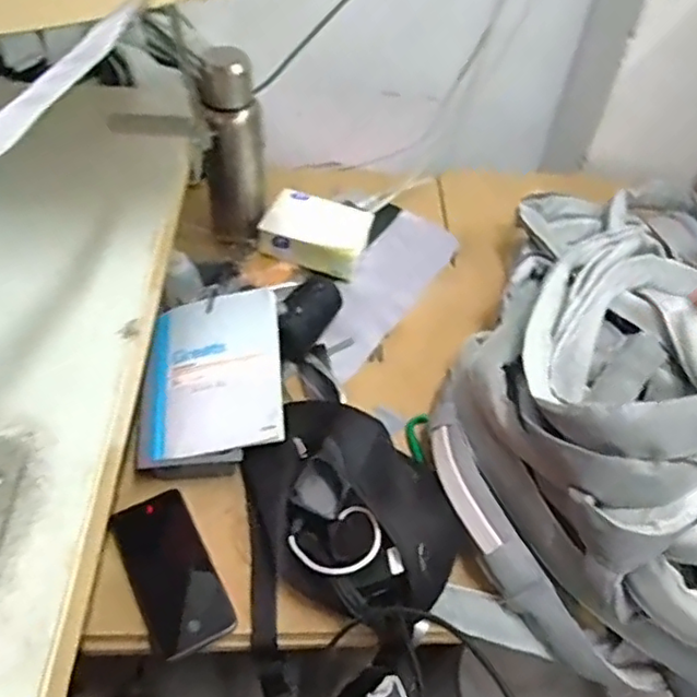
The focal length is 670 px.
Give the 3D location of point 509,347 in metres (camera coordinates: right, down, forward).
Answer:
(0.163, -0.001, 0.680)

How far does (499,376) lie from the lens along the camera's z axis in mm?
670

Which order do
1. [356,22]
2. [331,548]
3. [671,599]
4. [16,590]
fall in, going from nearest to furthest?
[16,590]
[671,599]
[331,548]
[356,22]

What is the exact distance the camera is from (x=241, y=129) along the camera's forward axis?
0.838 meters

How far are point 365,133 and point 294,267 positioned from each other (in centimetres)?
47.3

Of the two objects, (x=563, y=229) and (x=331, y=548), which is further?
(x=563, y=229)

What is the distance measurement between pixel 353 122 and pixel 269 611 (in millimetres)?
906

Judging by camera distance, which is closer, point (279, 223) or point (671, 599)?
point (671, 599)

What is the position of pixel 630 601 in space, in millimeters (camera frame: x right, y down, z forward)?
(239, 214, 569)

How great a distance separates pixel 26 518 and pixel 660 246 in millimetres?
758

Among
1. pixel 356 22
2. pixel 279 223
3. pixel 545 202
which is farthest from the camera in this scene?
pixel 356 22

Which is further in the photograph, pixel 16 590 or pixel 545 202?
pixel 545 202

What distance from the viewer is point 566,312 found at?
2.314 feet

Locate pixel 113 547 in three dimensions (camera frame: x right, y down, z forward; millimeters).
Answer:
(-236, 200, 673)

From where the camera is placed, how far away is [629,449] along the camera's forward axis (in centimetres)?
54.0

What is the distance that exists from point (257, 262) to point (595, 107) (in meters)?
0.607

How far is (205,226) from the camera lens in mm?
973

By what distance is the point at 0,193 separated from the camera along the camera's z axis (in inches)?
23.85

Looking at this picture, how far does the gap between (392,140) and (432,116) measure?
0.286ft

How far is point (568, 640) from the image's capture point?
0.606 m

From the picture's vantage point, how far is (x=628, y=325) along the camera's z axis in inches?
29.08

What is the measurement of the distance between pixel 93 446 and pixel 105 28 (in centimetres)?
27.0

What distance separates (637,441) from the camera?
21.18 inches
